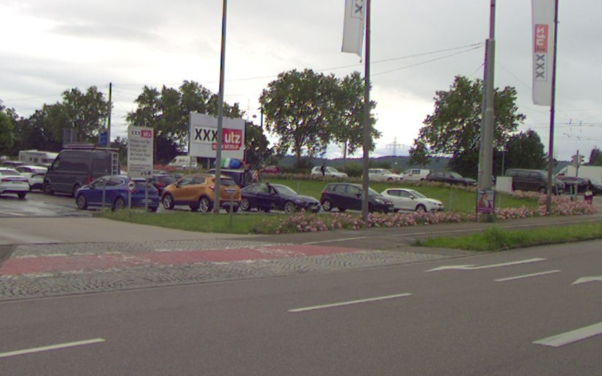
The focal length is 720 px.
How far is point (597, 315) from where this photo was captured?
9862 mm

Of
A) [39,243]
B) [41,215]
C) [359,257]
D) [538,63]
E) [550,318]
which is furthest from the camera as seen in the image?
[538,63]

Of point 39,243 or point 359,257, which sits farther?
point 359,257

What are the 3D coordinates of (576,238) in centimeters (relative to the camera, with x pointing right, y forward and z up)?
(826, 2493, -151)

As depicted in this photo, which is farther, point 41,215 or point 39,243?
point 41,215

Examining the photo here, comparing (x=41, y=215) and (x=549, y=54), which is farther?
(x=549, y=54)

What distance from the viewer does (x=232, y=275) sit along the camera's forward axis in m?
12.9

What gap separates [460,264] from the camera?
16.7m

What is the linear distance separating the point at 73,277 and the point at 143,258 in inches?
114

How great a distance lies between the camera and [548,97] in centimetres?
3792

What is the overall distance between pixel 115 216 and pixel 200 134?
49.4 m

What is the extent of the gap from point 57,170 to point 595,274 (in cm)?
2862

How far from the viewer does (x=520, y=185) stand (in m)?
66.2

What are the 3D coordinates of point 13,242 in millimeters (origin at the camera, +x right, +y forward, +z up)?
(-6066, 14547, -1122)

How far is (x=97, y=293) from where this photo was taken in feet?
32.6

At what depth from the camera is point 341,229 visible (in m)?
23.6

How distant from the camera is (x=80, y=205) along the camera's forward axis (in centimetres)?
2831

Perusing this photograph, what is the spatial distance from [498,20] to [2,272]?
25088mm

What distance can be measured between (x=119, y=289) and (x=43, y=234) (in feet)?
23.5

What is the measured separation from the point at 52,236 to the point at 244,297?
8013mm

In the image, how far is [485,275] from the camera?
14559mm

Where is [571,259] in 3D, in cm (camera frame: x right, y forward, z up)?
(597, 1832, -158)

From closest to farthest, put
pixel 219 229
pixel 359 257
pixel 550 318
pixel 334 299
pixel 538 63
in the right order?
1. pixel 550 318
2. pixel 334 299
3. pixel 359 257
4. pixel 219 229
5. pixel 538 63
